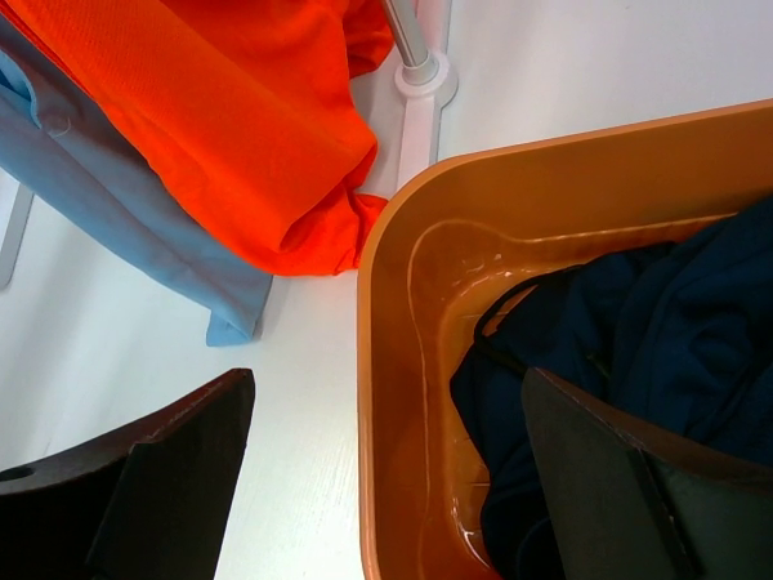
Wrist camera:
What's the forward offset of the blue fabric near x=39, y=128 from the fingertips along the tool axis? 18.2 centimeters.
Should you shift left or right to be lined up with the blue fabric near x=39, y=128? Left.
